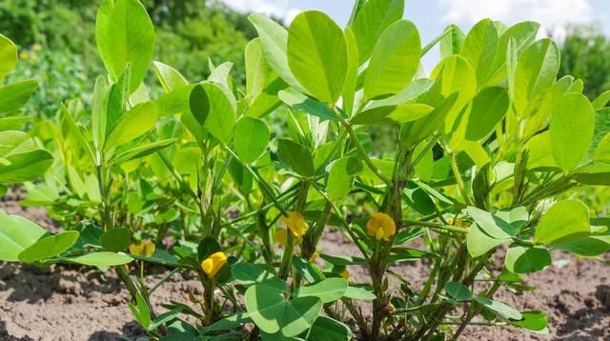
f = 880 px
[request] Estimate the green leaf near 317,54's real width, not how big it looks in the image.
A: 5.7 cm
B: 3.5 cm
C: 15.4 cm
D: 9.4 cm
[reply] B
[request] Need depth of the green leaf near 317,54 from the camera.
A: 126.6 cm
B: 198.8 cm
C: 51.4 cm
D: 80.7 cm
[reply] C
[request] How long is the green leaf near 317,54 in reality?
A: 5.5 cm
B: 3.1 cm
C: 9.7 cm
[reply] A
